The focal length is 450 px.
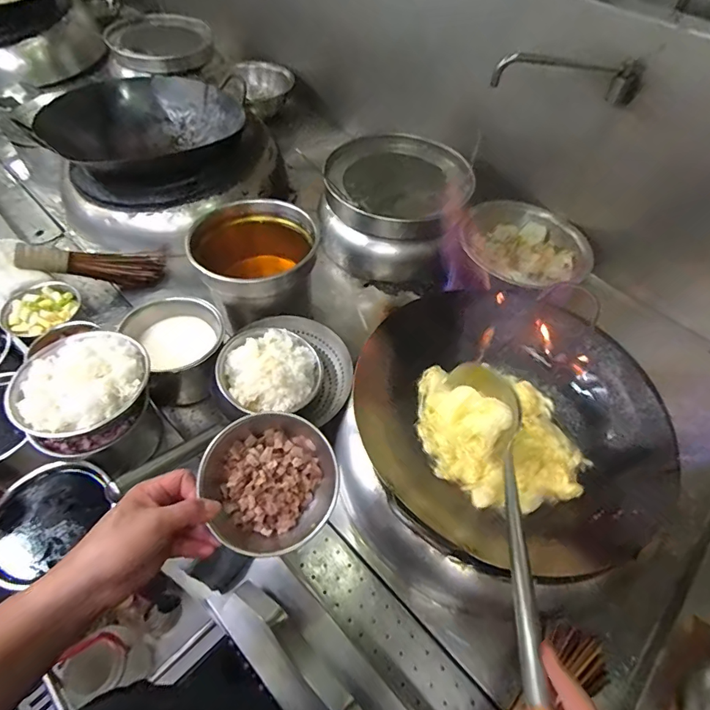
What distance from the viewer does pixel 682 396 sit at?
2.966ft

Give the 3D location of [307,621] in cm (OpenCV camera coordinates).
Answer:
(-6.1, 34.9, 58.7)

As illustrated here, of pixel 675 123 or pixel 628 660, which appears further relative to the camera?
pixel 675 123

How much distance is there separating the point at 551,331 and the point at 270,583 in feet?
1.949

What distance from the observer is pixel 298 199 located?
1.285 meters

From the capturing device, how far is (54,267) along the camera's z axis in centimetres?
91.5

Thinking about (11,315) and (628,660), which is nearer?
(628,660)

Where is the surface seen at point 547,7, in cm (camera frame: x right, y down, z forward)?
(36.3, -65.7, 83.3)

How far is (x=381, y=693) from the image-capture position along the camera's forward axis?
537 millimetres

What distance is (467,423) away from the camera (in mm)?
676

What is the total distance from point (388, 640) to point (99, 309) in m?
0.861

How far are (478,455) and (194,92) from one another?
1198 mm

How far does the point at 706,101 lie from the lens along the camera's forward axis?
81.7 cm

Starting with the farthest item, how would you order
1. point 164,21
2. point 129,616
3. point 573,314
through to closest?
point 164,21 → point 129,616 → point 573,314

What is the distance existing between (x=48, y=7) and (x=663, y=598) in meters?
2.335

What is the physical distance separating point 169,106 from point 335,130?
51.6cm

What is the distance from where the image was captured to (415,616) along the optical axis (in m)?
0.652

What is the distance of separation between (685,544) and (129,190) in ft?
4.225

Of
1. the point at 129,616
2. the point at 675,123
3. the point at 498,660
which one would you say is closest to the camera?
the point at 498,660

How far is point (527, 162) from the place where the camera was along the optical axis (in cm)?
100.7

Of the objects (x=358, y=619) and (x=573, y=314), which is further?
(x=573, y=314)

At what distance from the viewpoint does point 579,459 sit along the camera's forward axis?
668 millimetres

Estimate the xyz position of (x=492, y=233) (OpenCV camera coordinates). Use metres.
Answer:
(0.343, -0.302, 1.103)
